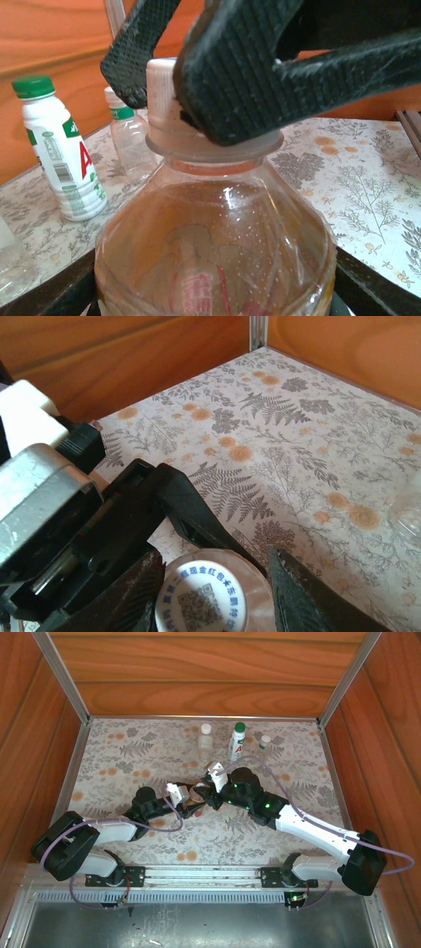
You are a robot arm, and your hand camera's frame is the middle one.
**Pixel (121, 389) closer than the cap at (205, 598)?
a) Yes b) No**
b)

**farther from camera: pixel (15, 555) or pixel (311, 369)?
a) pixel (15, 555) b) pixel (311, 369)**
b)

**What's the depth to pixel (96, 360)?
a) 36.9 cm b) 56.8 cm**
b)

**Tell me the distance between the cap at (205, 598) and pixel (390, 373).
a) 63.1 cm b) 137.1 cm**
a)

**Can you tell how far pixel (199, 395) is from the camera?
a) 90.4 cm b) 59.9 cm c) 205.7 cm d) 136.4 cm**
b)

